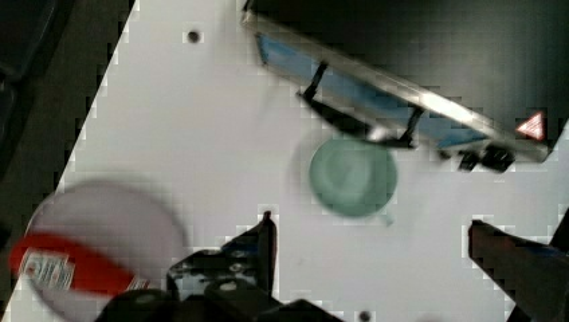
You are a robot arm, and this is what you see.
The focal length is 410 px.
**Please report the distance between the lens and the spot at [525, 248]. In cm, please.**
13.6 cm

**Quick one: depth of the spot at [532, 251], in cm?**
13.2 cm

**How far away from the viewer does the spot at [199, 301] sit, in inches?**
4.1 in

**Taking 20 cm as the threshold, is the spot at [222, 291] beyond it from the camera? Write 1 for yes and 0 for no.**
0

